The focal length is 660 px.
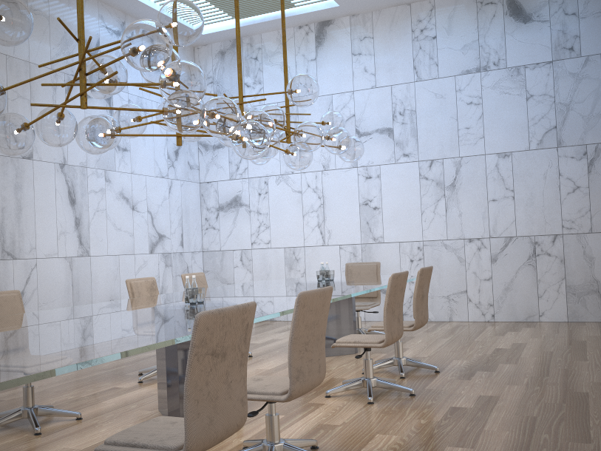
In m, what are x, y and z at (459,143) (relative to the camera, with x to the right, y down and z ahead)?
(2.42, -1.25, 10.09)

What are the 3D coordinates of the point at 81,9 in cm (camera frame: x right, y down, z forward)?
(-136, -134, 402)

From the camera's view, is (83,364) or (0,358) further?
(0,358)

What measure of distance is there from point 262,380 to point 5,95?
2.31 m

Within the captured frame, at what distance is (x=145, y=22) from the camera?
3517mm

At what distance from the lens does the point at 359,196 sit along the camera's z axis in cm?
1070

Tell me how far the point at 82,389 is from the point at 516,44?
7671 millimetres

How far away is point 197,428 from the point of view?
2.54 metres

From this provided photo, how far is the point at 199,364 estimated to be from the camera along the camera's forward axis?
253 cm

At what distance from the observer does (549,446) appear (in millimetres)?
3873

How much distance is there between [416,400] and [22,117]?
3.52m

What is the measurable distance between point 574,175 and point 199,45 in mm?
6733

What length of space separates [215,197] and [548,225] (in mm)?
5558

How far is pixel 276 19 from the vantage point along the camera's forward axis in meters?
10.8

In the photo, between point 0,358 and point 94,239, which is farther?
point 94,239

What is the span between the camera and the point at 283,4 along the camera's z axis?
6.97 metres

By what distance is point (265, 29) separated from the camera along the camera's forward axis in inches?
443

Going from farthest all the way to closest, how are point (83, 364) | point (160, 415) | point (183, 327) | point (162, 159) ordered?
point (162, 159), point (160, 415), point (183, 327), point (83, 364)

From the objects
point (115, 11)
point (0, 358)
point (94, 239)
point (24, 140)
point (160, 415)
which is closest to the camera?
point (0, 358)

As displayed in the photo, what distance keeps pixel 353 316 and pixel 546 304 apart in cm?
362

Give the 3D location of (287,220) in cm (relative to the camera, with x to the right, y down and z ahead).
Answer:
(-22, -8, 1119)

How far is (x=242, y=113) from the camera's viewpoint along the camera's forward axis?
595 centimetres

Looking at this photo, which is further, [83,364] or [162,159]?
[162,159]
